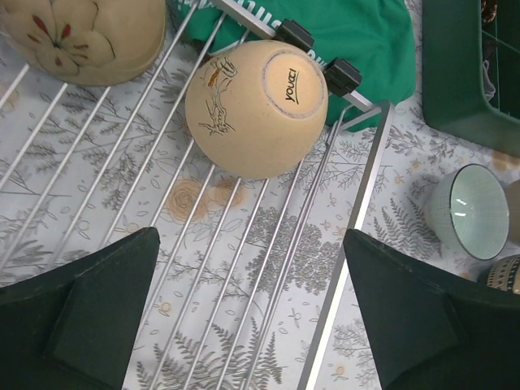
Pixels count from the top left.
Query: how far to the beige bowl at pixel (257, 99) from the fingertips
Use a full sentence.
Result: Measured at the fingertips, my distance to the beige bowl at pixel (257, 99) is 0.099 m.
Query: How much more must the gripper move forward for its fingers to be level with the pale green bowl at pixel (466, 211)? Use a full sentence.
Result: To be level with the pale green bowl at pixel (466, 211), the gripper must still advance 0.170 m.
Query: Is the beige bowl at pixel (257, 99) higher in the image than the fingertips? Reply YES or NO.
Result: YES.
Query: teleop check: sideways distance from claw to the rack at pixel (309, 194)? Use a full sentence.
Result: Centering the tool tip on the rack calls for a sideways translation of 0.058 m to the right.
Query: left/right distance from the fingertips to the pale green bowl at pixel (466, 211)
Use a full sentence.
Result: Centering the tool tip on the pale green bowl at pixel (466, 211) calls for a sideways translation of 0.279 m to the right.
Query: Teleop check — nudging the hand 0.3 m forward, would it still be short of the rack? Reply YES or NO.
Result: NO
